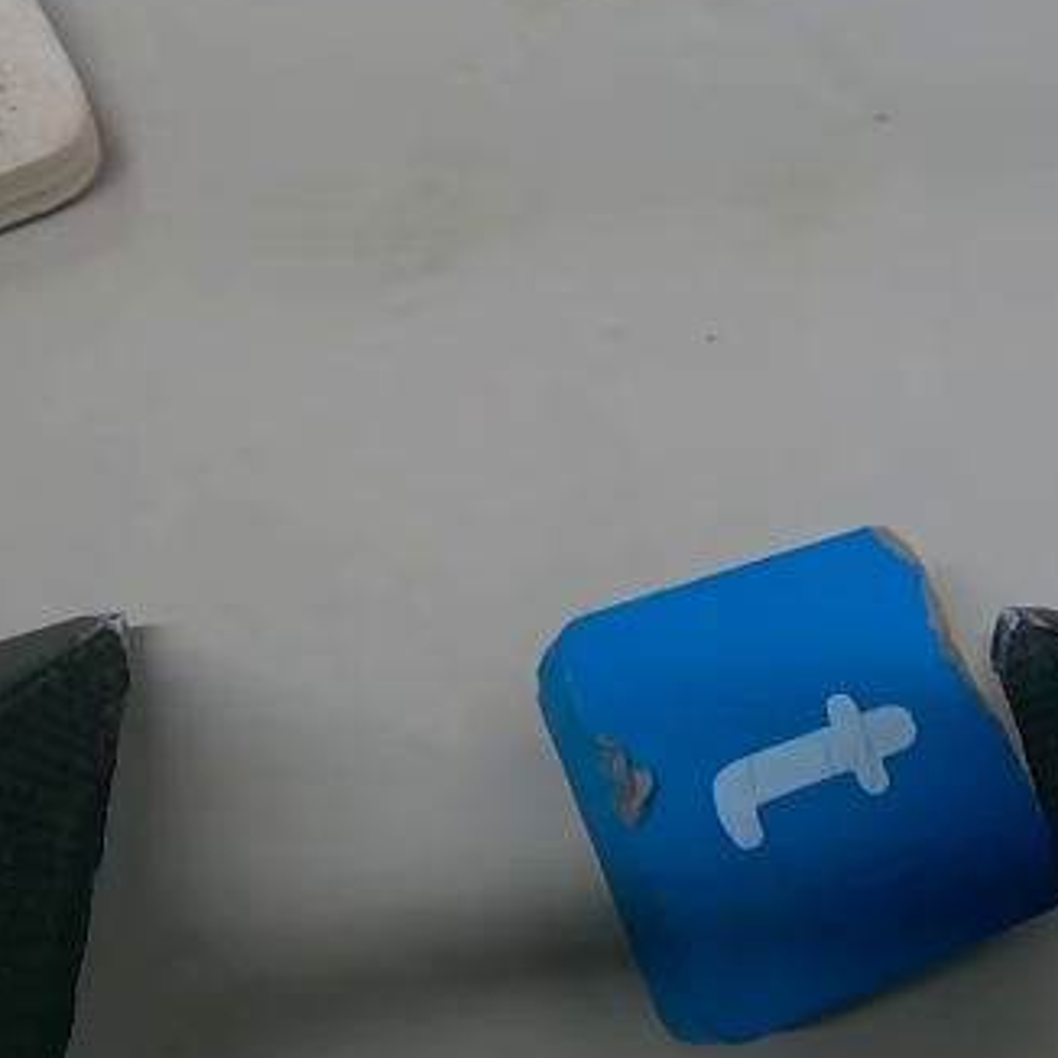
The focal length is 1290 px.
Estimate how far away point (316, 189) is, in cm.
12.5
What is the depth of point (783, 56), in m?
0.14
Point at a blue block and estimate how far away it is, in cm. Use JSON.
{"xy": [799, 787], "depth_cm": 9.0}
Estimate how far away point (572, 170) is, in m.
0.13
